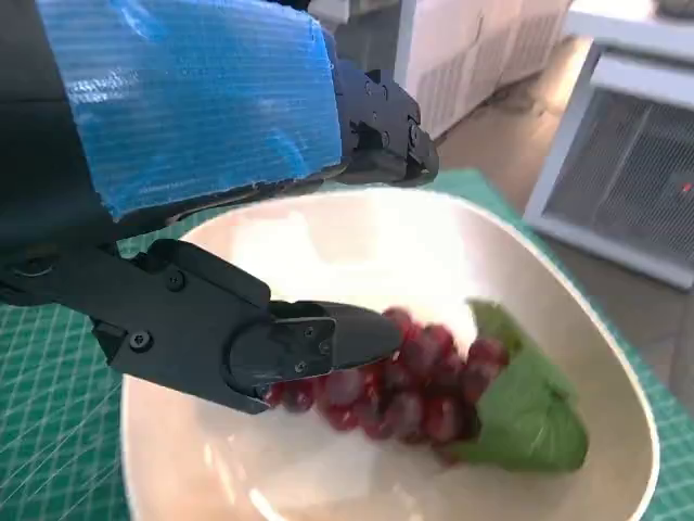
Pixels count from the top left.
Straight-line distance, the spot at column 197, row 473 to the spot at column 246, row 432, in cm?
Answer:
3.2 centimeters
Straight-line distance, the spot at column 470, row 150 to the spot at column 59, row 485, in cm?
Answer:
206.0 centimeters
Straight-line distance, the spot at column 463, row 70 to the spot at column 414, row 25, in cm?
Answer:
58.2 centimeters
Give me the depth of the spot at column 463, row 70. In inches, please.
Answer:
79.8 inches
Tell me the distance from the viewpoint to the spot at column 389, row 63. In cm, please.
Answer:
166.1 centimeters
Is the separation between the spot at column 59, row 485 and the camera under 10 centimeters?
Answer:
no
